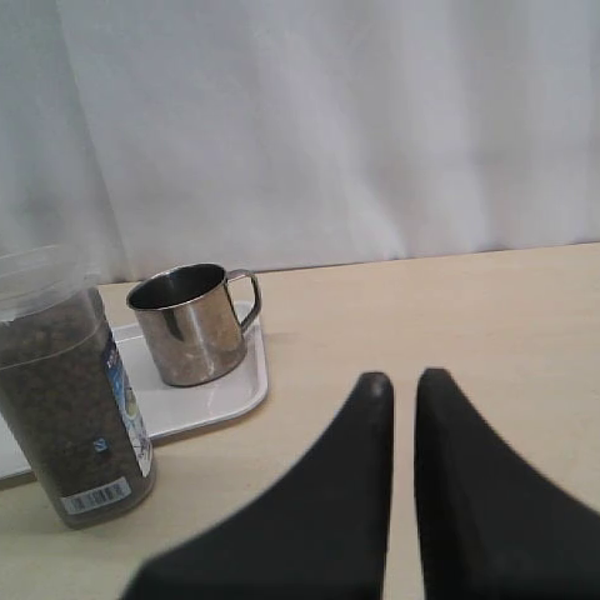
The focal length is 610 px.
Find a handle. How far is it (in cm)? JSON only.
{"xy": [243, 324], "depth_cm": 60.6}
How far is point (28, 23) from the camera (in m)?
0.677
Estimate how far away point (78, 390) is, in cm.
38.1
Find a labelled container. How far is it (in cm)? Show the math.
Location: (54, 374)
Opposite edges: (13, 255), (104, 518)
Span in the image = √((104 - 13)² + (518 - 255)²) = 278 px
Physical span ≈ 18.5 cm
Depth = focal length · physical span / span in the image = 610 · 18.5 / 278 = 40.6 cm
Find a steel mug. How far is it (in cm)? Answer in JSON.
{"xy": [193, 330], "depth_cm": 53.5}
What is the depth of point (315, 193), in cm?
74.9
